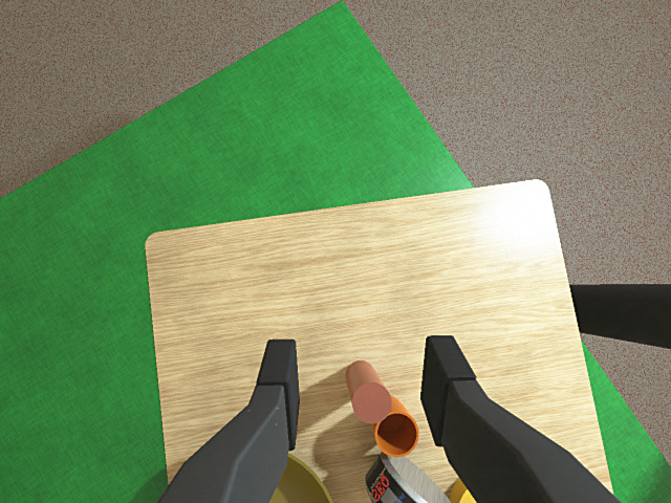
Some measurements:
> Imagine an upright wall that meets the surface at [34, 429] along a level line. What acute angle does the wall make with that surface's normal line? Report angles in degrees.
0 degrees
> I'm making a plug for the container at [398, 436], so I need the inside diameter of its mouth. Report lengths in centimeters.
4cm
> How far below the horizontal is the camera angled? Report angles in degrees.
84 degrees
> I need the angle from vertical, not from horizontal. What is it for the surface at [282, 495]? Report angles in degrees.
90 degrees
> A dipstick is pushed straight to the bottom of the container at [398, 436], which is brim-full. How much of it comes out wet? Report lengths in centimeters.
5cm
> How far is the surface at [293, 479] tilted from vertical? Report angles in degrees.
60 degrees
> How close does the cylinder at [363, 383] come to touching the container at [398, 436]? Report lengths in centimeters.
1cm
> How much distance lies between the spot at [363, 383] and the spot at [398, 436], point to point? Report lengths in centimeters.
10cm
